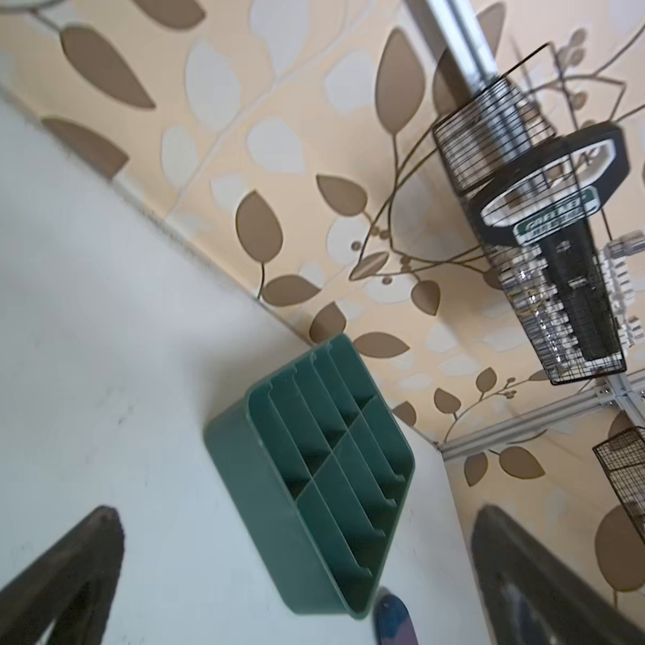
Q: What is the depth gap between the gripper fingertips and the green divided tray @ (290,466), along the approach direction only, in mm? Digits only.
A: 231
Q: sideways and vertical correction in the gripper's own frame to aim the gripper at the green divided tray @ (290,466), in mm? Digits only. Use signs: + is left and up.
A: 6, -227
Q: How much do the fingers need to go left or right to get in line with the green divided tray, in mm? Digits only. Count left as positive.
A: 6
